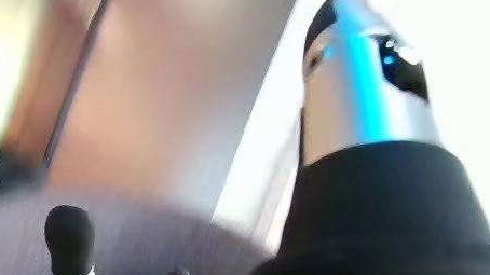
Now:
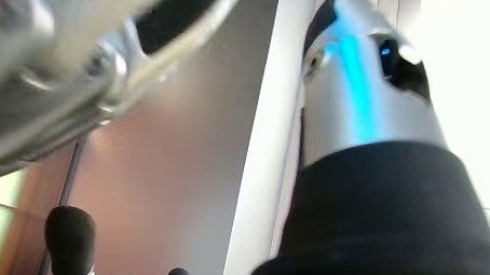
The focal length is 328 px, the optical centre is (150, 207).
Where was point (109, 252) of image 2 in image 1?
[109, 157]
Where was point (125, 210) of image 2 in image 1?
[131, 115]
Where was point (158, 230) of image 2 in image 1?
[162, 140]
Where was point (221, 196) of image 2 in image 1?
[235, 112]
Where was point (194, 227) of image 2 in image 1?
[201, 141]
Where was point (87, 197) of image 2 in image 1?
[94, 96]
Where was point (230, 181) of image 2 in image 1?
[248, 97]
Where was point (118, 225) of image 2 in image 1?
[122, 130]
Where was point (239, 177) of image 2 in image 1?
[258, 93]
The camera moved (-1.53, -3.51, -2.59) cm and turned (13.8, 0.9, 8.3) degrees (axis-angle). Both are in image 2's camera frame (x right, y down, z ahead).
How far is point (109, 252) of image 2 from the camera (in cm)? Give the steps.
In image 1: (109, 157)
Lens distortion: small
Without the rotation = (109, 157) rotated by (-13.8, -0.9, -8.3) degrees = (103, 243)
Parallax in y = 243 - 252 = -9 px, too small to triangulate
Depth by eye ≈ 111.1 cm
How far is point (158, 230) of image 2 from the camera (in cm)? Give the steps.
In image 1: (162, 140)
Lens distortion: small
Without the rotation = (162, 140) rotated by (-13.8, -0.9, -8.3) degrees = (153, 219)
Parallax in y = 219 - 230 = -11 px
Pixels from centre = 219 - 207 = 12 px
Depth = (focal length * move down - pixels from centre * move ahead) / parallax = (328 * (-3.51) - 12 * (-2.59)) / (-11) = (-1151.28 - (-31.08)) / (-11) = -1120.2 / (-11) = 101.8 cm
